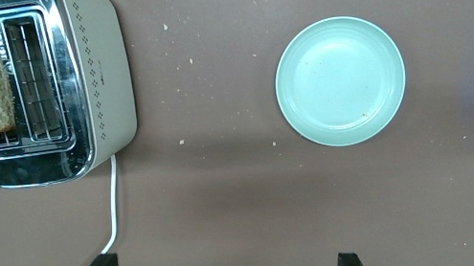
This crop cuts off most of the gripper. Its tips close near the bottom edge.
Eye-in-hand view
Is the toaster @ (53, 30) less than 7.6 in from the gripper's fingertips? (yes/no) No.
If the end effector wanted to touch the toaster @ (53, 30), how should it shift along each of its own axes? 8.2 in left, 5.5 in up, 9.8 in forward.
